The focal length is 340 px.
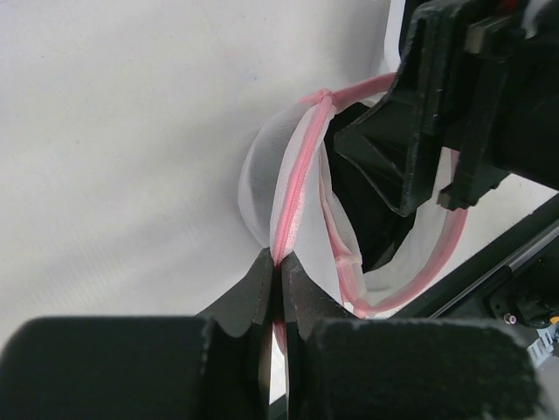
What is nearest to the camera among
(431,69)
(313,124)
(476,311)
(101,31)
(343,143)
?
(431,69)

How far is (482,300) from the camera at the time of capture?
1.369 feet

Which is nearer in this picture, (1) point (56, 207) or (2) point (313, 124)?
(2) point (313, 124)

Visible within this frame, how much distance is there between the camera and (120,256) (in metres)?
0.307

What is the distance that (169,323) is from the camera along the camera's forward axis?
3.4cm

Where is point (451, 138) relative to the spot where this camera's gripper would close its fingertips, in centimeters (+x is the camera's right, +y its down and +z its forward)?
(8.2, -5.3, 1.1)

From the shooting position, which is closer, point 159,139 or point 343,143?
point 343,143

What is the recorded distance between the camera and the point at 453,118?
14.7cm

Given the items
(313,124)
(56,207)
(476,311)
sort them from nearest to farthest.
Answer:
(313,124)
(56,207)
(476,311)

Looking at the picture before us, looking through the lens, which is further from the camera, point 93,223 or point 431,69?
point 93,223

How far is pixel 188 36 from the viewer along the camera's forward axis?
0.348 metres

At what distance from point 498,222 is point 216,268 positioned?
363mm

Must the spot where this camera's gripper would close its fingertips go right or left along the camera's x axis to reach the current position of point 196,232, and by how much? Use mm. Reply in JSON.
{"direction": "left", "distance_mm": 79}

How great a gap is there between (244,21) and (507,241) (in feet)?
1.370

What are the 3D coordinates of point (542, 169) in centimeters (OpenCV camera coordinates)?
(10.8, -1.9, 14.0)

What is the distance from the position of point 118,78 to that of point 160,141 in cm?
7.1

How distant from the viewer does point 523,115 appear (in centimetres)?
13.6

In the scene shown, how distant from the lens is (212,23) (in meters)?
0.357

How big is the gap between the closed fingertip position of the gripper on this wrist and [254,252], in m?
0.197

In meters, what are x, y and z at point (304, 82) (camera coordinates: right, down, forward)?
(0.025, -0.148, 0.382)

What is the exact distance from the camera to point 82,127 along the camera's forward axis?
309 mm

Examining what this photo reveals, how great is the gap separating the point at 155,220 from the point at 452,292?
1.137 ft

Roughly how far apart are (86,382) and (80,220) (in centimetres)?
31.4

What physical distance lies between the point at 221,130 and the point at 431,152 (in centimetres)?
23.4

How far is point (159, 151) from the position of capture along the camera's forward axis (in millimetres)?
327

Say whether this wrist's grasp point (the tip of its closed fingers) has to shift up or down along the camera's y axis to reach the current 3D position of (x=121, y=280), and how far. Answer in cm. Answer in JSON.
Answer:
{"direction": "down", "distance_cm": 4.1}

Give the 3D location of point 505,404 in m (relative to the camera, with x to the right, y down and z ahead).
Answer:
(0.019, 0.016, 0.029)
